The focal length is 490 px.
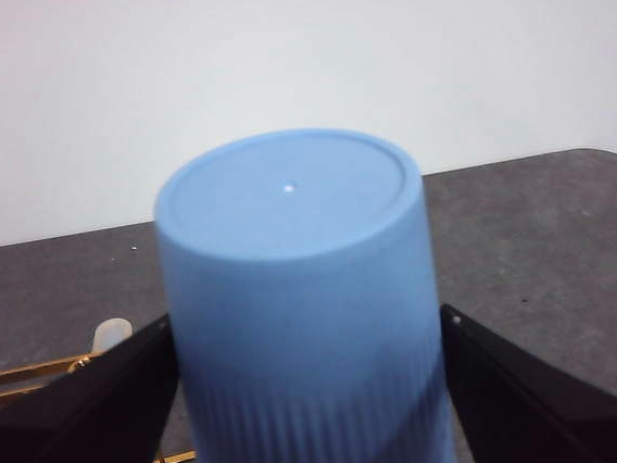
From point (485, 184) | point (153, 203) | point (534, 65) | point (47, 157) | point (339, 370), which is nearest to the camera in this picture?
point (339, 370)

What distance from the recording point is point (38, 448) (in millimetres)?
72

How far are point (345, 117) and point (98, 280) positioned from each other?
1.199 feet

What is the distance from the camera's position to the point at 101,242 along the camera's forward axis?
0.639 m

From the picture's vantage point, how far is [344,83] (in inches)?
24.51

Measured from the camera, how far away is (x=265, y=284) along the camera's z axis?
0.088 metres

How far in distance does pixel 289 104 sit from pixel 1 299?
15.62 inches

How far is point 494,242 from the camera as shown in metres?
0.618

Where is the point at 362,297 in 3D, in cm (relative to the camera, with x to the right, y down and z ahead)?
(1.0, 1.2, 9.2)

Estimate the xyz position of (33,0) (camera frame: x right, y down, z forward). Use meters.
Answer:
(-0.274, -0.230, 0.490)

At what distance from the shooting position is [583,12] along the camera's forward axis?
664mm

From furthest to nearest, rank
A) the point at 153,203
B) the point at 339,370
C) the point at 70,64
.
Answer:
the point at 153,203
the point at 70,64
the point at 339,370

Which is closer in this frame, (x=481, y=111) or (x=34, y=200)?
(x=34, y=200)

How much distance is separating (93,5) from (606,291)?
0.619m

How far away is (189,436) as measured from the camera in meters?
0.400

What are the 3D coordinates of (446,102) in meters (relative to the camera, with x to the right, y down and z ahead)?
(0.191, -0.178, 0.679)

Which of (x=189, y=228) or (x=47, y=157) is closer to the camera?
(x=189, y=228)

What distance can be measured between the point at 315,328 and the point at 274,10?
537 millimetres

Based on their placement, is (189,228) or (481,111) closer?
(189,228)

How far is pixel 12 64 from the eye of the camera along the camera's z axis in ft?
1.688

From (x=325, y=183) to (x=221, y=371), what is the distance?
4.3 cm

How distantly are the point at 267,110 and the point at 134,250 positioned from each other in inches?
9.57

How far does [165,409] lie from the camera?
116 millimetres
